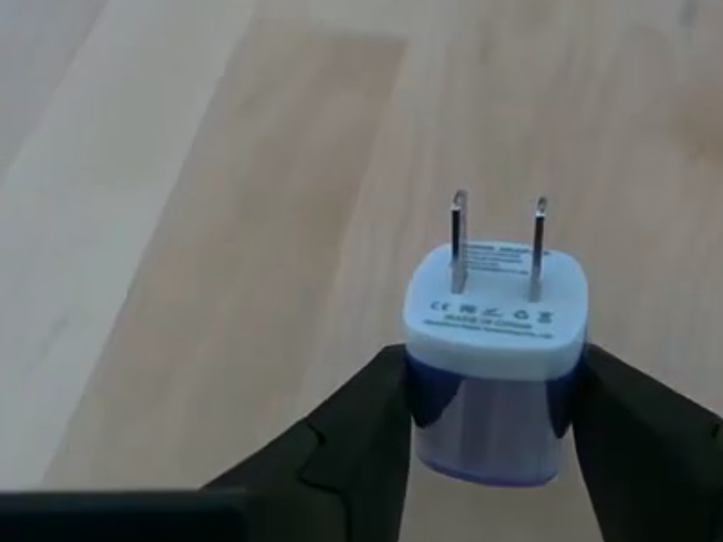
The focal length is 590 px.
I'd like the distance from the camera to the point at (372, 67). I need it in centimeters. 16.3 centimeters
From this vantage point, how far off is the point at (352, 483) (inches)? 2.4 inches
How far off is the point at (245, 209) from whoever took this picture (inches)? 5.9 inches
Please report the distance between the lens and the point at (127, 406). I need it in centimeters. 13.6 centimeters
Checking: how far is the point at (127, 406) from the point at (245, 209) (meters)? 0.053 meters
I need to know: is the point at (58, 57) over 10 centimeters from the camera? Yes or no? yes
